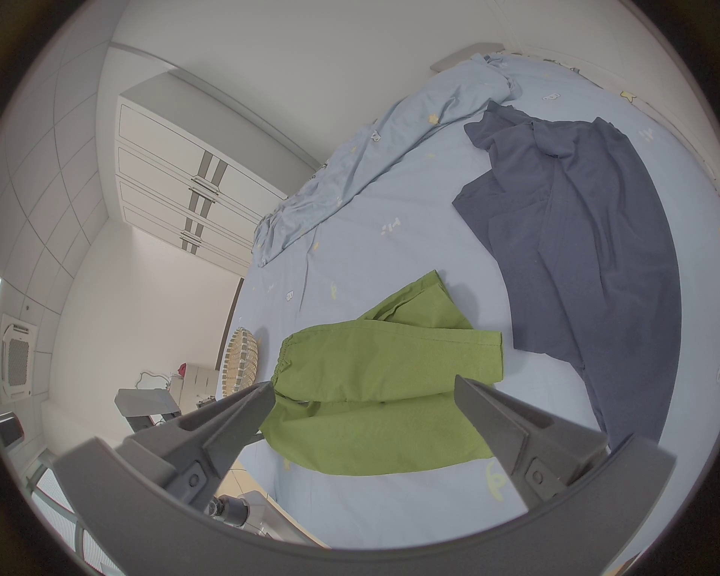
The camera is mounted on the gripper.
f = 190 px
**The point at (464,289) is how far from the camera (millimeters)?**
256 millimeters.

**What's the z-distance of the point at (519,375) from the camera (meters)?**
0.169 meters.

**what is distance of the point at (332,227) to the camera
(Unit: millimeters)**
609 millimeters.

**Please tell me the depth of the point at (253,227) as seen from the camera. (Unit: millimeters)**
1490 millimeters.

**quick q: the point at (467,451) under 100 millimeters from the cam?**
Nope.

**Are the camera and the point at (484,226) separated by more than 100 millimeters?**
Yep.

